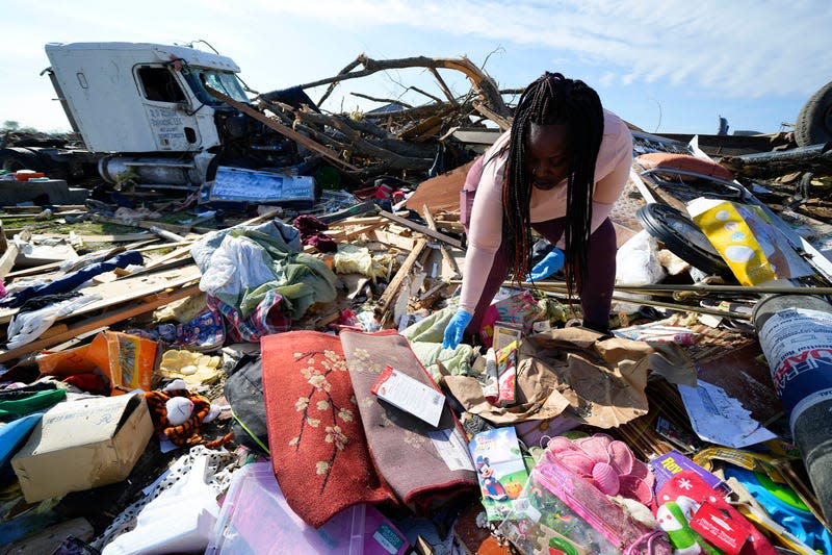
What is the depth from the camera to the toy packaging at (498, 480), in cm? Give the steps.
Edges: (482, 431), (503, 519)
Physical size parallel to the image plane: about 37.0 cm
Apparent size = sqrt((503 - 482)^2 + (519 - 431)^2) = 90 px
Focal length: about 370 px
Depth = focal length * physical size / apparent size = 370 * 37.0 / 90 = 152.1 cm
